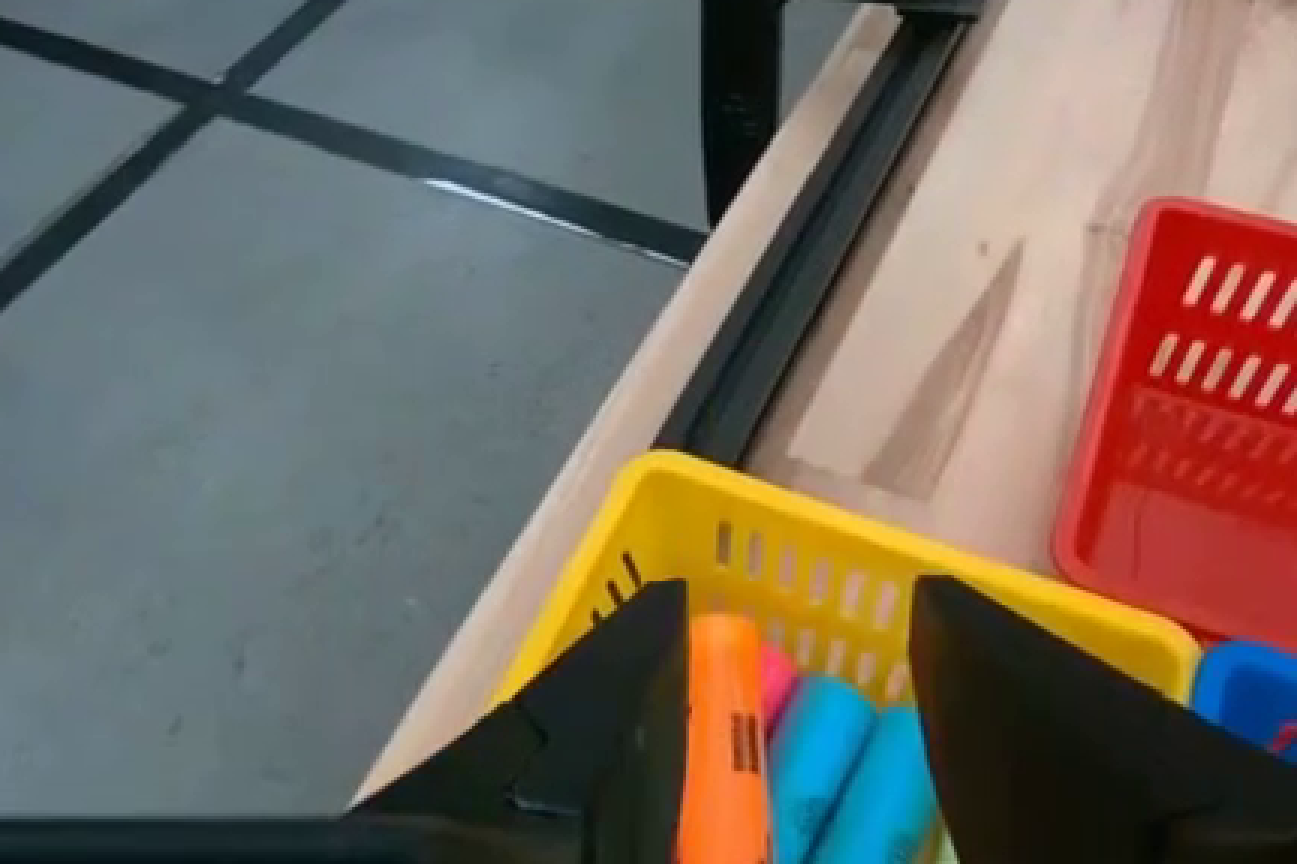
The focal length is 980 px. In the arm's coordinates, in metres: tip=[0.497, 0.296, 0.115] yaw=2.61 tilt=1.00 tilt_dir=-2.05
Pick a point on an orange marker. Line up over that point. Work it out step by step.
Orange marker: pixel (720, 793)
Going straight down, the gripper lands at: (823, 860)
Offset right in the image ≈ -0.018 m
Offset up in the image ≈ 0.009 m
Image right, in the arm's axes = (cos(yaw), sin(yaw)) = (cos(2.61), sin(2.61)) = (-0.862, 0.507)
Image up, in the arm's axes = (-sin(yaw), cos(yaw)) = (-0.507, -0.862)
Move = offset right * image right + offset up * image up = -0.018 * (-0.862, 0.507) + 0.009 * (-0.507, -0.862) = (0.011, -0.017) m
Goal = tip + move = (0.497, 0.296) + (0.011, -0.017) = (0.508, 0.279) m
Distance to move = sqrt(0.011^2 + (-0.017)^2) = 0.02025 m
Lined up before the move (within 0.02 m)? 0.02025 >= 0.02, so no
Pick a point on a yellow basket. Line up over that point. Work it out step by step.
Yellow basket: pixel (657, 522)
Going straight down, the gripper lands at: (823, 860)
Offset right in the image ≈ -0.030 m
Offset up in the image ≈ 0.061 m
Image right, in the arm's axes = (cos(yaw), sin(yaw)) = (cos(2.61), sin(2.61)) = (-0.862, 0.507)
Image up, in the arm's axes = (-sin(yaw), cos(yaw)) = (-0.507, -0.862)
Move = offset right * image right + offset up * image up = -0.030 * (-0.862, 0.507) + 0.061 * (-0.507, -0.862) = (-0.005, -0.068) m
Goal = tip + move = (0.497, 0.296) + (-0.005, -0.068) = (0.492, 0.228) m
Distance to move = sqrt((-0.005)^2 + (-0.068)^2) = 0.068 m
Lined up before the move (within 0.02 m)? 0.068 >= 0.02, so no
